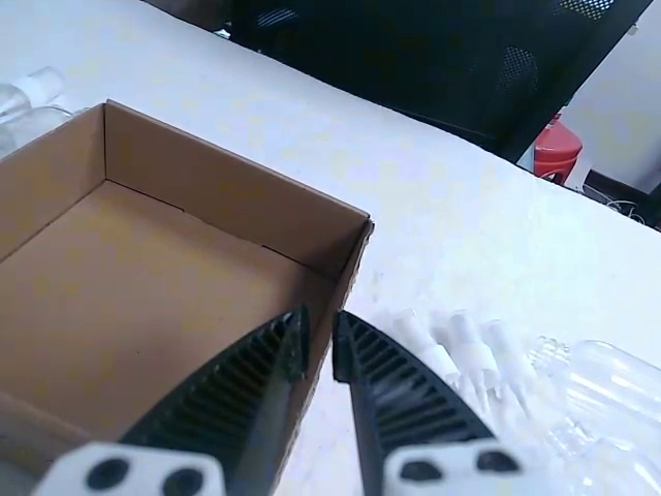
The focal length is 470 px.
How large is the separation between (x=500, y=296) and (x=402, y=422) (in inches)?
9.38

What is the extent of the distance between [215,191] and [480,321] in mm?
173

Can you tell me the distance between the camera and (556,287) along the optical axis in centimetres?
32.4

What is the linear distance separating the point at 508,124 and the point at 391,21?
0.18 metres

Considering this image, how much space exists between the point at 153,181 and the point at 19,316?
0.310 ft

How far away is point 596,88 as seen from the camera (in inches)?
57.66

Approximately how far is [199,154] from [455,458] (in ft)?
0.66

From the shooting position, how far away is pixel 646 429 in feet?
0.85

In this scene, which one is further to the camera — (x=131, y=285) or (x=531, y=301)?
(x=531, y=301)

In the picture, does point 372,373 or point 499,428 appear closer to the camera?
point 372,373

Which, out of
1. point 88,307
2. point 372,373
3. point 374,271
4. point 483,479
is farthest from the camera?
point 374,271

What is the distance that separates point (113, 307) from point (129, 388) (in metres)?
0.04

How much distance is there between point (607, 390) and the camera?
0.27 meters

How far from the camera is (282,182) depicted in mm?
231

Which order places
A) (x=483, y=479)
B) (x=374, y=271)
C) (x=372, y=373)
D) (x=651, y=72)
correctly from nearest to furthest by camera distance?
(x=483, y=479) < (x=372, y=373) < (x=374, y=271) < (x=651, y=72)

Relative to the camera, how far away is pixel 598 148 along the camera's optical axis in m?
1.58

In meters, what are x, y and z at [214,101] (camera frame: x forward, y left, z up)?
(0.390, 0.092, 0.116)

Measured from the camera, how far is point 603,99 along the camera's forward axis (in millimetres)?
1478

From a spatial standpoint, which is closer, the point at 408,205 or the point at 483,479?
the point at 483,479

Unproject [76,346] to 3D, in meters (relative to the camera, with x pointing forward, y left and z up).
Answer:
(0.203, 0.107, -0.045)

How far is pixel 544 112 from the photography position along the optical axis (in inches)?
21.21

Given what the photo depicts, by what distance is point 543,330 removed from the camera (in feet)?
0.96

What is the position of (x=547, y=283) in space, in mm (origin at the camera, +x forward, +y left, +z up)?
(326, -154, -29)
